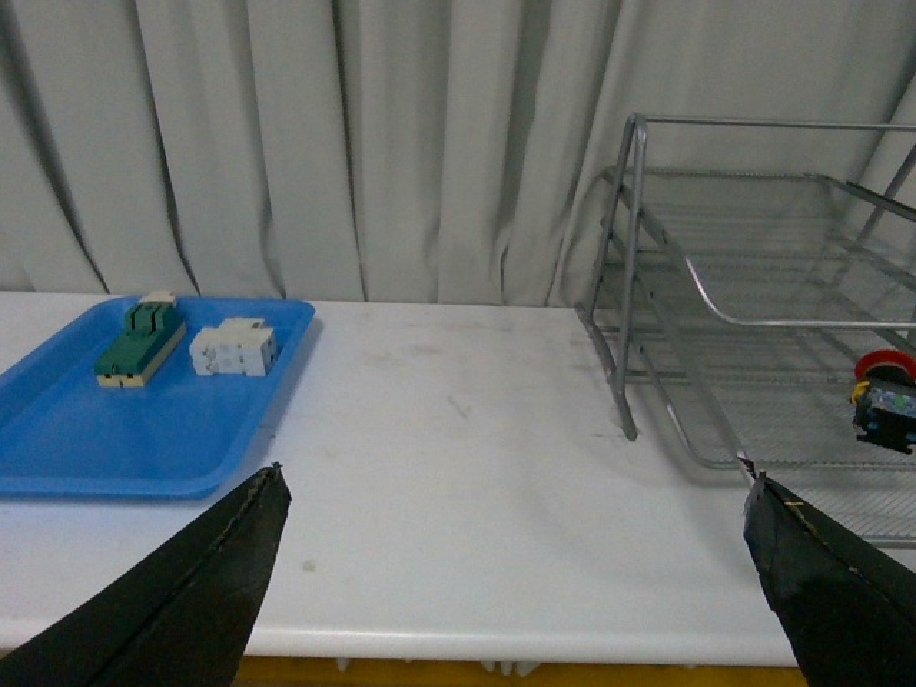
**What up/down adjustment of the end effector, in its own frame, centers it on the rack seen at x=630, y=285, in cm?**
Down: 13.6 cm.

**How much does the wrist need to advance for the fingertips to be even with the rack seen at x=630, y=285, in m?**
0.397 m.

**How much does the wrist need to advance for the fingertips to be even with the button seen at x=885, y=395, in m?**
0.224 m.

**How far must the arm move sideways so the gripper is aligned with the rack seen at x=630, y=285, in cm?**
Right: 14.8 cm.

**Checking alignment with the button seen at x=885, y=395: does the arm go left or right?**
Right.

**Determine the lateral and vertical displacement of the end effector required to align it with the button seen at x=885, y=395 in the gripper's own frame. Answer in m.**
Right: 0.267 m, then down: 0.137 m.

